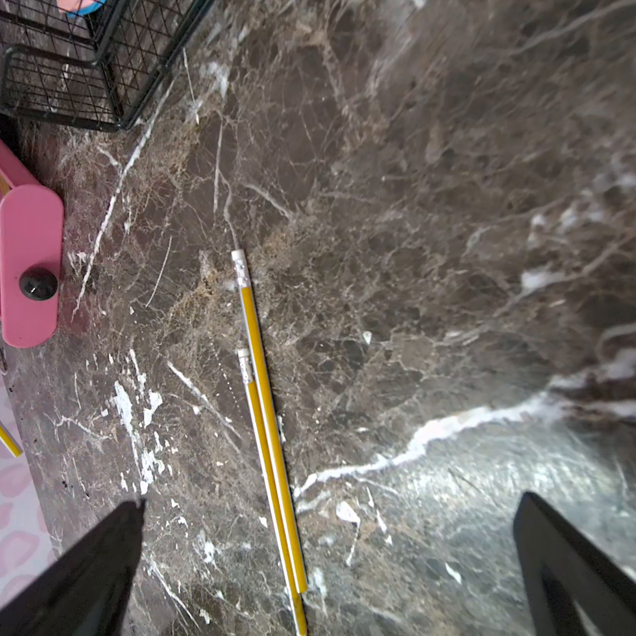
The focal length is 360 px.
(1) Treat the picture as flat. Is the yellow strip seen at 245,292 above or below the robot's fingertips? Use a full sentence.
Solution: In the picture, the yellow strip seen at 245,292 is above the robot's fingertips.
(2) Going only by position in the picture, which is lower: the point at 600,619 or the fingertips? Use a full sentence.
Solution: The point at 600,619 is lower in the picture.
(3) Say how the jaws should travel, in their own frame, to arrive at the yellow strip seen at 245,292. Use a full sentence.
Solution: Getting the fingertips onto the yellow strip seen at 245,292 requires moving 4.1 centimeters left, 1.2 centimeters up and 12.0 centimeters forward.
